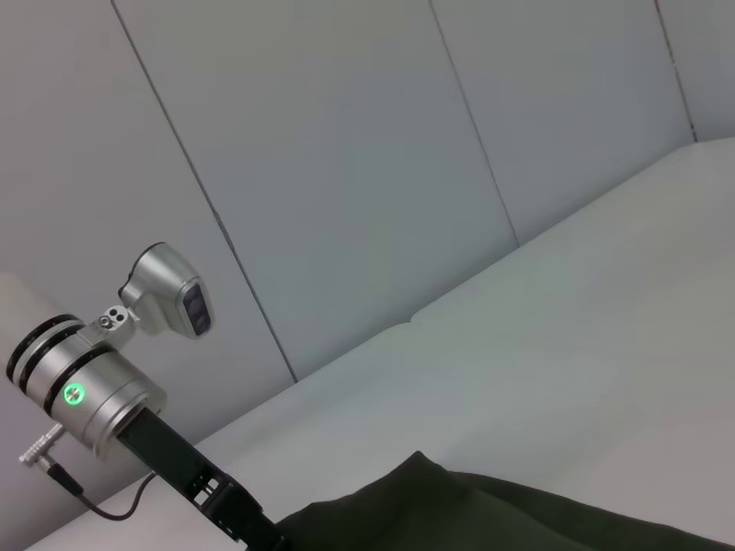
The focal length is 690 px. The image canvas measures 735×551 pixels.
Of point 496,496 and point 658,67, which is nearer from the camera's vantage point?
point 496,496

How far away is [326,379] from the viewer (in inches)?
32.56

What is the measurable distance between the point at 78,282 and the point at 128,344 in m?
0.09

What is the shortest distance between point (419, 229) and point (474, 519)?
543 millimetres

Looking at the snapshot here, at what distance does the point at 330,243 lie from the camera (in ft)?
2.91

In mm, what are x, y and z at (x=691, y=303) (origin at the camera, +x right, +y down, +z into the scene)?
(277, 22, 612)

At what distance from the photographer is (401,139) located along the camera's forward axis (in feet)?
3.04

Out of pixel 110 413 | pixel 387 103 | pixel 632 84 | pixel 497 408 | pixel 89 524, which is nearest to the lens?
pixel 110 413

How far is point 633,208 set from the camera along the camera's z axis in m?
0.95

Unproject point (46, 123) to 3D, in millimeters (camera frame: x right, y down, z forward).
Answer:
(-346, -164, 742)

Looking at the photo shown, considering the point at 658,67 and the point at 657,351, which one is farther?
the point at 658,67

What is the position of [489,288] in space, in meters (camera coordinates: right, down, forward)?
(0.147, 0.014, 0.887)

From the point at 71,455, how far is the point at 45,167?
31.4 centimetres

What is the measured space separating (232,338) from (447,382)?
11.58 inches

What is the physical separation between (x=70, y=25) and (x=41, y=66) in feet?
0.17

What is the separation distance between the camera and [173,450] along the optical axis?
44.0 cm

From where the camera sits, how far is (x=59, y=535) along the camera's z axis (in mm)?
721

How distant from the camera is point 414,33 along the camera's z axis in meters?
0.93

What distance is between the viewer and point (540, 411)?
1.802ft

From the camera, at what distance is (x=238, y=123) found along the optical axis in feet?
2.72

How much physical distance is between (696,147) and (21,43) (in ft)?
3.12

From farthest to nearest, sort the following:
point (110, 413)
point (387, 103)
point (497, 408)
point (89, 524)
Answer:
1. point (387, 103)
2. point (89, 524)
3. point (497, 408)
4. point (110, 413)

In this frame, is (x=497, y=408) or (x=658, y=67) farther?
(x=658, y=67)
